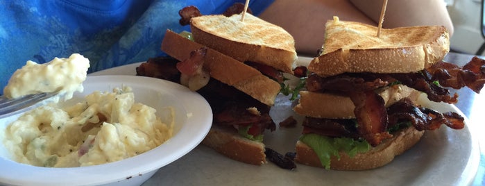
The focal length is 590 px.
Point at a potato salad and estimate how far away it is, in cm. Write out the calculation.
Position in the image: (87, 132)
Edges: (3, 143), (173, 119)
Span in the image = sqrt((173 - 3)**2 + (143 - 119)**2) = 172 px
Actual span ~ 11.3 cm
Distance from the camera = focal length * actual span / span in the image = 590 * 11.3 / 172 = 38.8 cm
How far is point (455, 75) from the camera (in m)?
0.42
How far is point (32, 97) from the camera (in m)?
0.35
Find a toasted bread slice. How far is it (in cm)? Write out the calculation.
Position in the image: (379, 50)
Edges: (311, 62), (448, 44)
Span in the image = sqrt((448 - 311)**2 + (62 - 44)**2) = 138 px
Actual span ~ 10.0 cm
Distance from the camera = focal length * actual span / span in the image = 590 * 10.0 / 138 = 42.8 cm
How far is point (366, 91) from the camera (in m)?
0.40
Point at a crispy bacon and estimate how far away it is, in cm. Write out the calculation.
Position in the image: (393, 119)
Edges: (304, 128), (459, 115)
Span in the image = sqrt((459 - 304)**2 + (128 - 115)**2) = 156 px
Actual span ~ 11.2 cm
Distance from the camera = focal length * actual span / span in the image = 590 * 11.2 / 156 = 42.4 cm
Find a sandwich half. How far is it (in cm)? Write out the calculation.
Position in the image: (230, 77)
Edges: (202, 16), (266, 162)
Span in the image = sqrt((266 - 202)**2 + (162 - 16)**2) = 159 px
Actual span ~ 12.2 cm
Distance from the camera = focal length * actual span / span in the image = 590 * 12.2 / 159 = 45.3 cm
